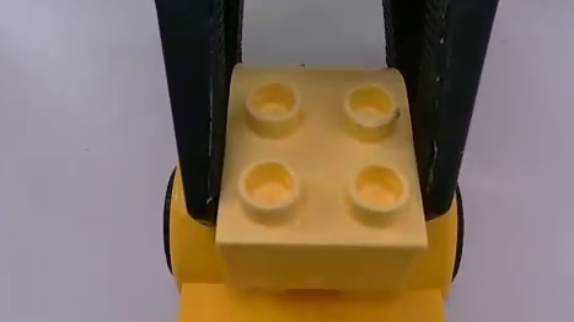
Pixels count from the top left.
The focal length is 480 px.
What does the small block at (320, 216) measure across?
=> 32 mm
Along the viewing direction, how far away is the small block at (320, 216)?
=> 75 mm
